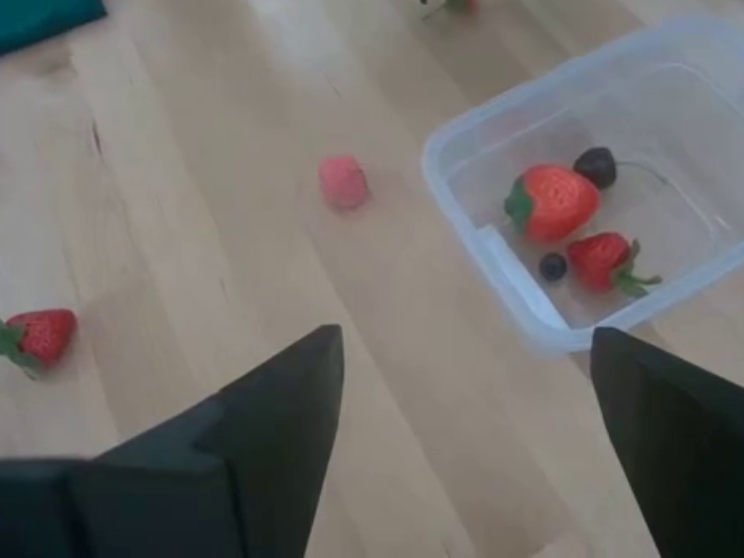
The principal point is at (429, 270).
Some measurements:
State the position of the small dark berry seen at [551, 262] relative to the fingertips of the gripper as x, y, z values in m, with the camera axes being x right, y down, z forward.
Answer: (0.061, -0.021, 0.192)
